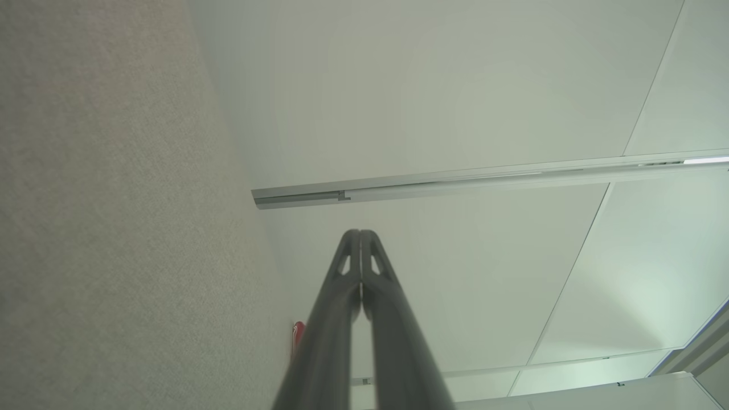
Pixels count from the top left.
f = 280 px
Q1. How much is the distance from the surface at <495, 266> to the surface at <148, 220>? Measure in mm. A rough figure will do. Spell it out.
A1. nine hundred sixty millimetres

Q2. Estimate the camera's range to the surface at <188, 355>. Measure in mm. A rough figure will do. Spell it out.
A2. two hundred twenty-four millimetres

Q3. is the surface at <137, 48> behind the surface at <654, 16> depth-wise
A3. no

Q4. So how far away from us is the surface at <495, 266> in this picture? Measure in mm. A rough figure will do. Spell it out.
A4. nine hundred thirty-six millimetres

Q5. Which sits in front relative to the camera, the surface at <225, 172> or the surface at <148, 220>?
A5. the surface at <148, 220>

